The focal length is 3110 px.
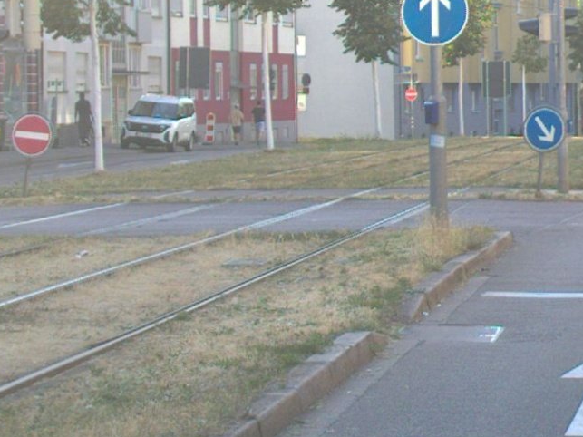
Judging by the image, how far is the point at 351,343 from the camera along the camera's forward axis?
17.6 metres

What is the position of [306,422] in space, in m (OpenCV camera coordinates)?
(0.07, 0.93, 14.29)

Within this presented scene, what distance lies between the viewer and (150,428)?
1298cm

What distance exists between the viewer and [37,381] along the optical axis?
16.6 m

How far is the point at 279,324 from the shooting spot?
20111 mm

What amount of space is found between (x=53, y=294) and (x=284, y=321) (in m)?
3.73

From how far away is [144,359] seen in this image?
17.6 meters

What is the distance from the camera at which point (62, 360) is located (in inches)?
701

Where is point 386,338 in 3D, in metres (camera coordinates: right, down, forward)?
(0.56, 0.70, 18.28)

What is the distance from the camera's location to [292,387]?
1487 cm

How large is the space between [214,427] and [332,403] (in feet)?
7.78

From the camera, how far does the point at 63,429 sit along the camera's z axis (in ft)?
43.7

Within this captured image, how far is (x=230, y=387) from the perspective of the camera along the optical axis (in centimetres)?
1490

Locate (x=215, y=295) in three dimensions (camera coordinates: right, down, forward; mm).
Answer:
(-578, 578, 23714)
